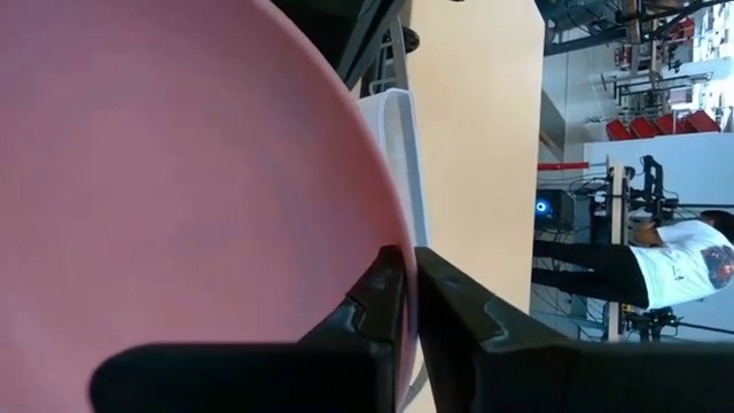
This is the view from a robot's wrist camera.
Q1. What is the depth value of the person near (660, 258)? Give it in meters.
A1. 2.05 metres

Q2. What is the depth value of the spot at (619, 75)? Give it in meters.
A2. 4.66 metres

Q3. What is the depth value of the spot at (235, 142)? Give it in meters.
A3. 0.14 metres

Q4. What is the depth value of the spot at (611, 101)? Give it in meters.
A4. 4.73 metres

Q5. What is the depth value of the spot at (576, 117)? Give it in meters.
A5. 4.86 metres

